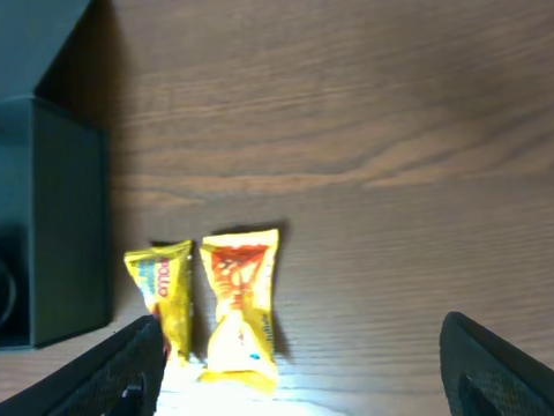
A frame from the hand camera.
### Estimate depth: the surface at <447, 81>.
Relative to the camera, the surface at <447, 81> sits at a depth of 0.303 m.

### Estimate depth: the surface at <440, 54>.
Relative to the camera, the surface at <440, 54> sits at a depth of 0.306 m.

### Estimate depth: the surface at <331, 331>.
Relative to the camera, the surface at <331, 331> sits at a depth of 0.300 m.

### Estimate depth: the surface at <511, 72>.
Relative to the camera, the surface at <511, 72> sits at a depth of 0.293 m.

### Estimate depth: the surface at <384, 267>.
Relative to the camera, the surface at <384, 267> sits at a depth of 0.297 m.

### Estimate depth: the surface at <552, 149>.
Relative to the camera, the surface at <552, 149> sits at a depth of 0.280 m.

